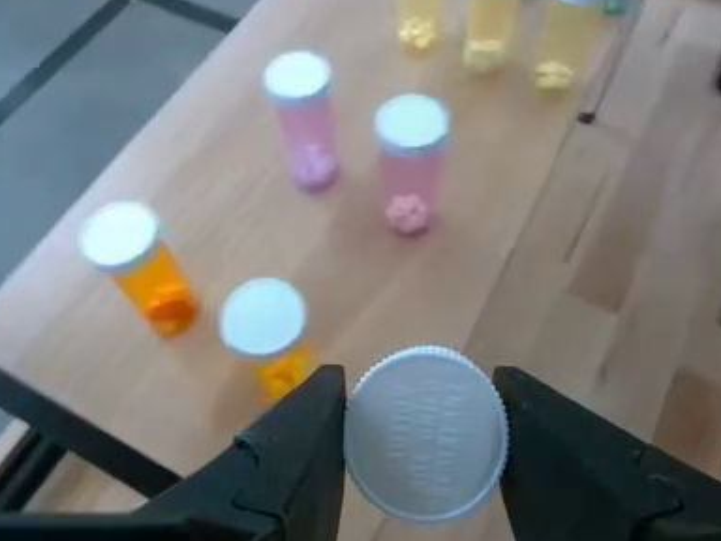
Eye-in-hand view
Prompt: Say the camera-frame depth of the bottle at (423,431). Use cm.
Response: roughly 9.3 centimetres

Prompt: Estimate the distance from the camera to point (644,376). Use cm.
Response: roughly 38.5 centimetres

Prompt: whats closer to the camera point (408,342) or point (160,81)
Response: point (408,342)

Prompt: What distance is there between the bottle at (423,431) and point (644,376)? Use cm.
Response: roughly 34.3 centimetres

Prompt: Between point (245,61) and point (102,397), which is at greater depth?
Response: point (245,61)

